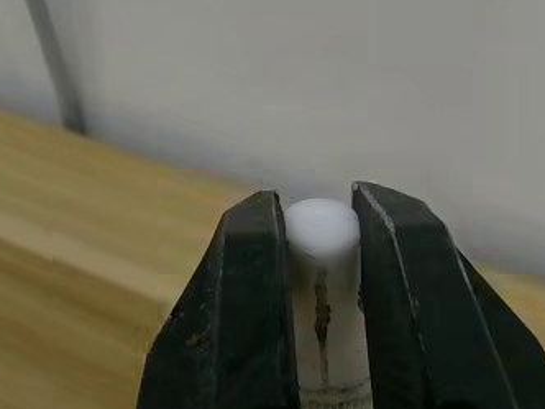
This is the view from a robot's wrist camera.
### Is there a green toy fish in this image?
No.

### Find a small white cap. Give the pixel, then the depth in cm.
(x=324, y=243), 9.3 centimetres

